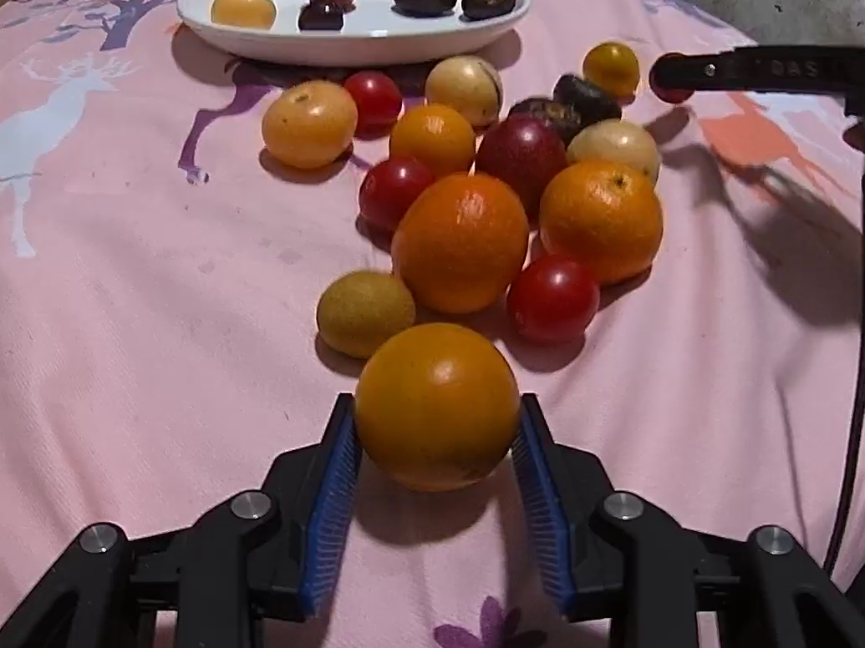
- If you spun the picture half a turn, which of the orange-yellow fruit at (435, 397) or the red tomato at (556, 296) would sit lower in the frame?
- The red tomato.
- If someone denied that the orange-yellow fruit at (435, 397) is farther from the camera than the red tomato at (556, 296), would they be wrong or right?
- Right.
